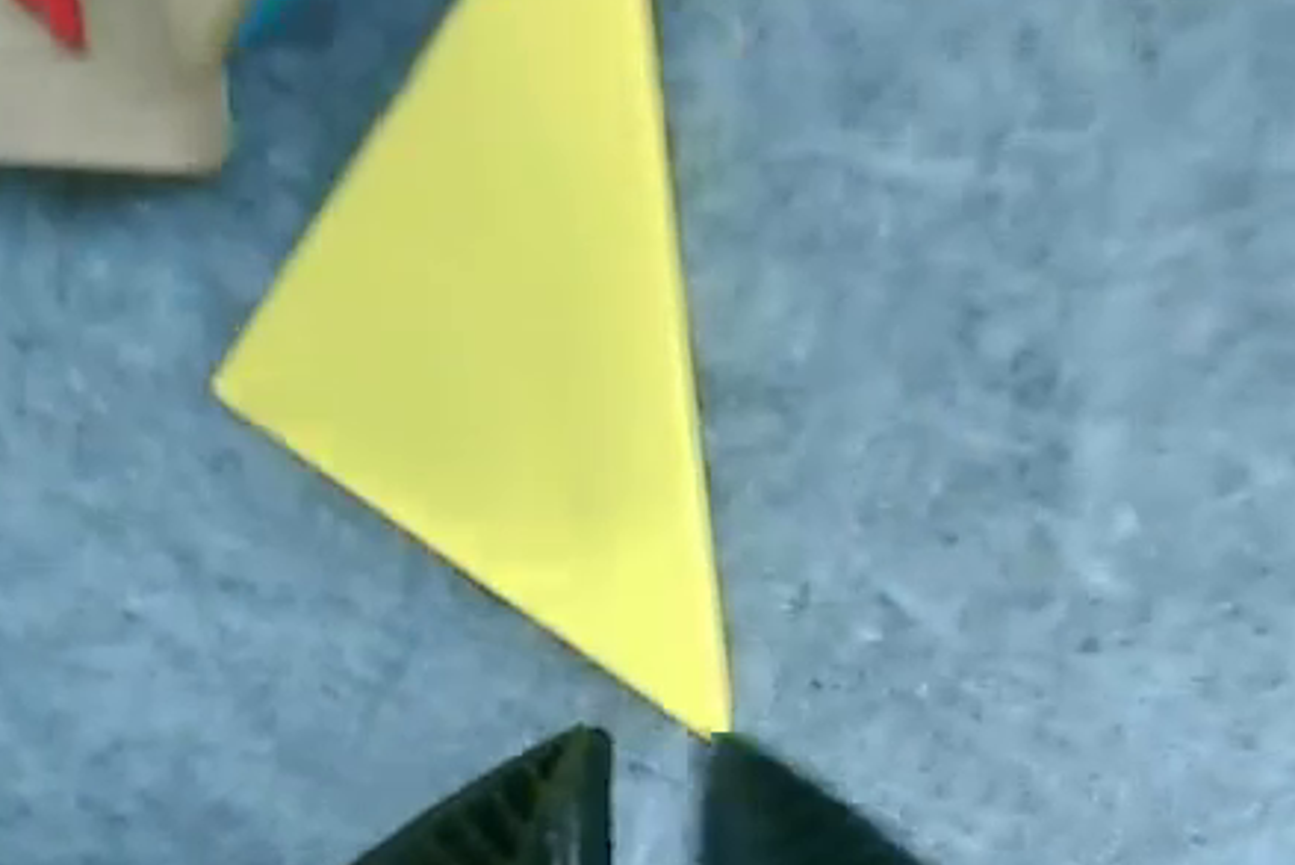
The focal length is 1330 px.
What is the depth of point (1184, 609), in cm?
15.6
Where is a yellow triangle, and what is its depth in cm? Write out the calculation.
Location: (520, 376)
Opposite edges: (255, 317), (677, 268)
Apparent span = √((677 - 255)² + (317 - 268)²) = 425 px
Actual span ≈ 4.4 cm
Distance = focal length × actual span / apparent span = 1330 × 4.4 / 425 = 13.8 cm
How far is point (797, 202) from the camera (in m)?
0.136
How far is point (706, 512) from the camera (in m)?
0.149
